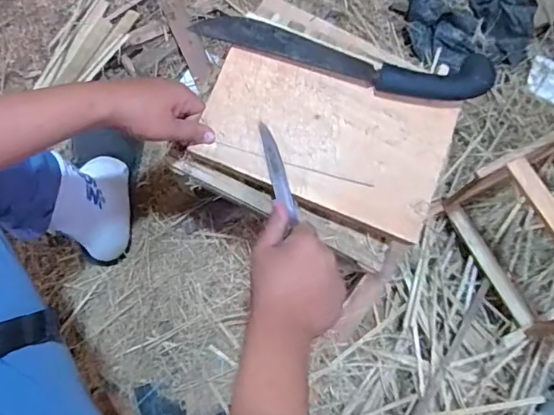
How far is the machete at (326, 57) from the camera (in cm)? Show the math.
Edges: (195, 32), (494, 81)
True span ≈ 36.3 cm
Apparent span = √((494 - 195)² + (81 - 32)²) = 303 px
Focal length ≈ 480 px
Depth = focal length × true span / apparent span = 480 × 36.3 / 303 = 57.5 cm
